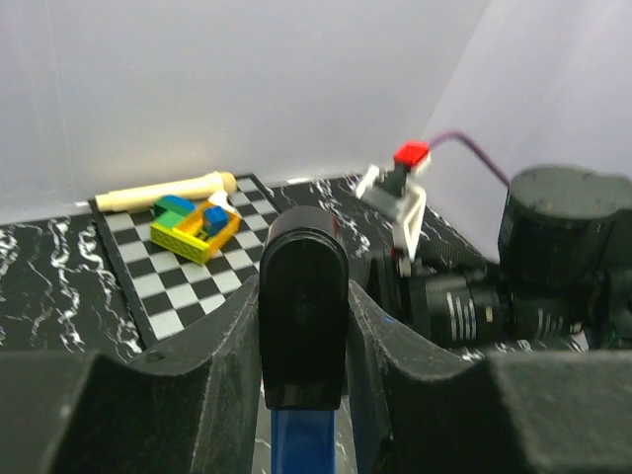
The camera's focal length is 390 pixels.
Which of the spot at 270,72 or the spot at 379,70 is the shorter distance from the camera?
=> The spot at 270,72.
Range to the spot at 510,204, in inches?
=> 9.0 inches.
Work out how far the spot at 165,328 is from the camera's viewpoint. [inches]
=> 20.1 inches.
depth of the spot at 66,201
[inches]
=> 25.2 inches.
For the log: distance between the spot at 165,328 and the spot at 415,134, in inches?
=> 30.2 inches.
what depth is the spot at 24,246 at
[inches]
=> 22.5 inches.
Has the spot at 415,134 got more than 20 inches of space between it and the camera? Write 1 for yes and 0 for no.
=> 1
